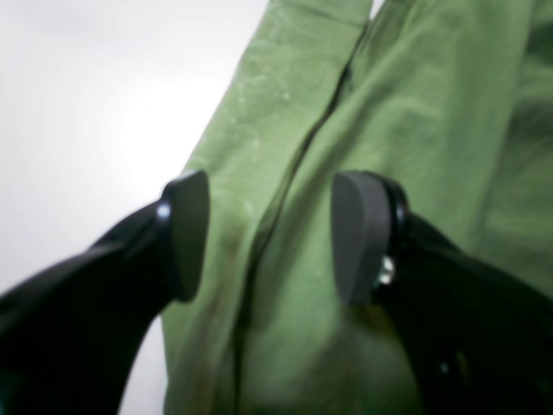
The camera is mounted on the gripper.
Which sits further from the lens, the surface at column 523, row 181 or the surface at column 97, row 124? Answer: the surface at column 97, row 124
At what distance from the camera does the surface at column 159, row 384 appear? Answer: 179 mm
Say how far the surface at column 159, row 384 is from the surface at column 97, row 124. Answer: 177 mm
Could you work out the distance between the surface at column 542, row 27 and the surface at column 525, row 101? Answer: 48 mm
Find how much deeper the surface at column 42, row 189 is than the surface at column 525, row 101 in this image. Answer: 47 mm
